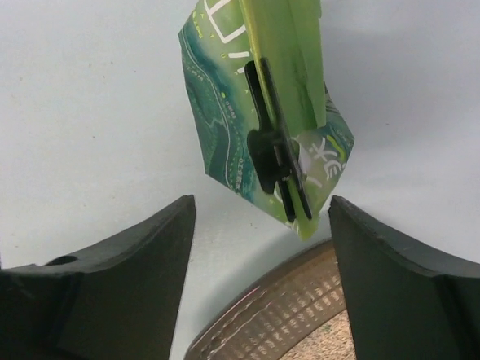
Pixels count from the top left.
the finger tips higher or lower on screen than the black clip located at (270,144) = lower
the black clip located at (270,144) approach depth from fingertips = 3.6 centimeters
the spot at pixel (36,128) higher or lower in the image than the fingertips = higher
